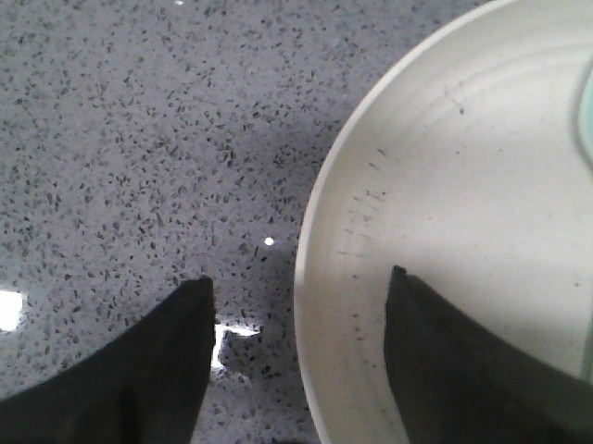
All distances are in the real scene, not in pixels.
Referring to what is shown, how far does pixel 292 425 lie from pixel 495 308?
80mm

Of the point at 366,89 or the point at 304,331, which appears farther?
the point at 366,89

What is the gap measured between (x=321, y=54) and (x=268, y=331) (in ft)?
0.354

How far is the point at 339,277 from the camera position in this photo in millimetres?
158

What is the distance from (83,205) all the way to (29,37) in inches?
3.19

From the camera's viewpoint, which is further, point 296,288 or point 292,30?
point 292,30

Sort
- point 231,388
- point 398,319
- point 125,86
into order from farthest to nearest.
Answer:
1. point 125,86
2. point 231,388
3. point 398,319

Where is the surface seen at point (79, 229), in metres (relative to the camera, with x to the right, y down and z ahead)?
(-0.086, 0.011, 0.181)

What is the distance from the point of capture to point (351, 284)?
0.524 ft

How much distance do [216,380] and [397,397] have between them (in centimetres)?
7.9

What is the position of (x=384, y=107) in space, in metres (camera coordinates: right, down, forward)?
(0.029, -0.031, 0.150)

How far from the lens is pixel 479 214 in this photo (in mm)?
159

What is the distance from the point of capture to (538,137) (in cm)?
16.1

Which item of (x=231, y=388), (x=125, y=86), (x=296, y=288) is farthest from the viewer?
(x=125, y=86)

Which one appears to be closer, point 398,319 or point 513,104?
point 398,319

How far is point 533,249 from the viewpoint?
0.155m

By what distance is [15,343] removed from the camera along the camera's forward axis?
0.581 feet

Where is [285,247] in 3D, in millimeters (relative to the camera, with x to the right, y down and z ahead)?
(-4, 17, 170)

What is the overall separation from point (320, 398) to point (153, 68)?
0.141m

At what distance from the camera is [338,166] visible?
0.494 feet

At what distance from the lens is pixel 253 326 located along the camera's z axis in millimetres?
166

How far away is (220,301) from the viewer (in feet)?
0.555

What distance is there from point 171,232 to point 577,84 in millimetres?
156
